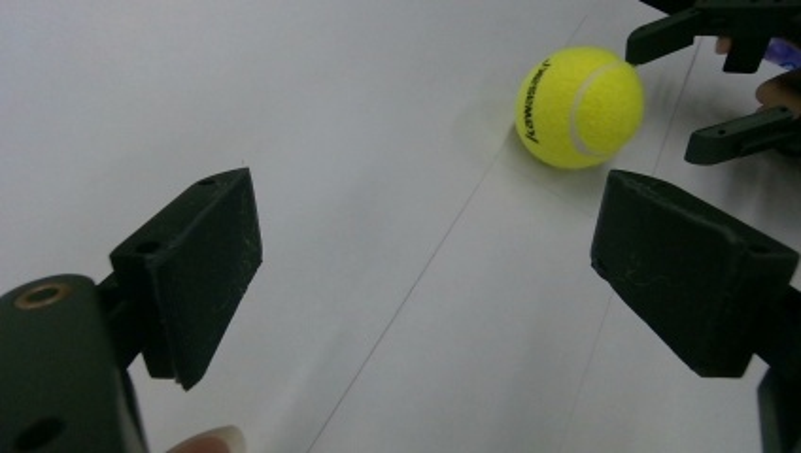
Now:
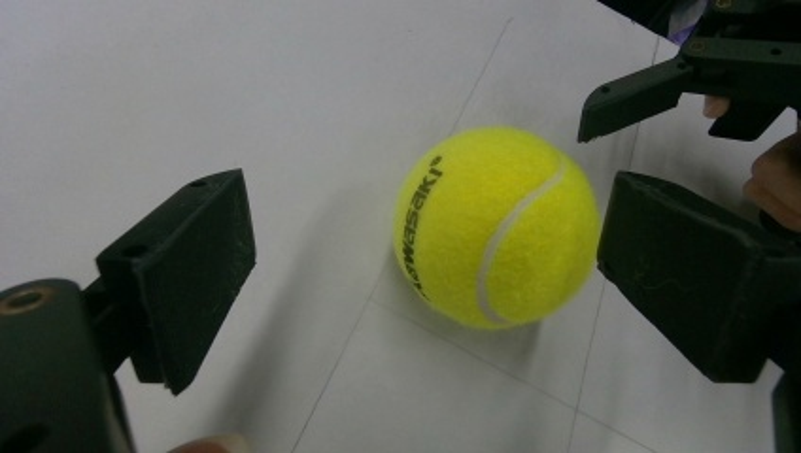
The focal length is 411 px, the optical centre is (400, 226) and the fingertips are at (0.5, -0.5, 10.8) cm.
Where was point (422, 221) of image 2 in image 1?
[538, 89]
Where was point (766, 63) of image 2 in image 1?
[749, 8]
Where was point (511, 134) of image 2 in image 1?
[589, 48]
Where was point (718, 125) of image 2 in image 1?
[728, 62]
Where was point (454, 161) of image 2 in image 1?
[556, 58]
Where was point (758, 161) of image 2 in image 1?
[760, 89]
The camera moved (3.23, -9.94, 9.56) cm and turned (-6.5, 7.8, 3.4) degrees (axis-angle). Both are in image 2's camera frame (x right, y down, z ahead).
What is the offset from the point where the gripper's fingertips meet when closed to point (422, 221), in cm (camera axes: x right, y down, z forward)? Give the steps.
Same point in image 1: (538, 89)
Lens distortion: small
Corrected for the turn = (538, 89) rotated by (6.5, -7.8, -3.4) degrees = (473, 34)
Disparity in y = 34 - 221 = -187 px
Pixels from centre = 34 - 226 = -192 px
Depth = (focal length * move down - pixels from centre * move ahead) / disparity = (411 * (-9.94) - (-192) * 9.56) / (-187) = (-4085.34 - (-1835.52)) / (-187) = -2249.82 / (-187) = 12.0 cm
Right of the camera = (x - centre x) * depth / focal length = (422 - 400) * 12.0 / 411 = 0.6 cm
Down from the camera = (y - centre y) * depth / focal length = (221 - 226) * 12.0 / 411 = -0.1 cm
From the fingertips = (right, down, depth) - fingertips = (0.6, -0.1, 12.0) - (0.5, -0.5, 10.8) = (0.1, 0.4, 1.2) cm
Between the fingers? maybe
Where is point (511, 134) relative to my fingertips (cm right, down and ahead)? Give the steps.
Same point in image 1: (589, 48)
Lens distortion: small
Corrected for the turn = (589, 48) rotated by (6.5, -7.8, -3.4) degrees = (521, -9)
Disparity in y = -9 - 134 = -143 px
Pixels from centre = -9 - 226 = -235 px
Depth = (focal length * move down - pixels from centre * move ahead) / disparity = (411 * (-9.94) - (-235) * 9.56) / (-143) = (-4085.34 - (-2246.6)) / (-143) = -1838.74 / (-143) = 12.9 cm
Right of the camera = (x - centre x) * depth / focal length = (511 - 400) * 12.9 / 411 = 3.5 cm
Down from the camera = (y - centre y) * depth / focal length = (134 - 226) * 12.9 / 411 = -2.9 cm
From the fingertips = (right, down, depth) - fingertips = (3.5, -2.9, 12.9) - (0.5, -0.5, 10.8) = (3.0, -2.4, 2.1) cm
Between the fingers? no
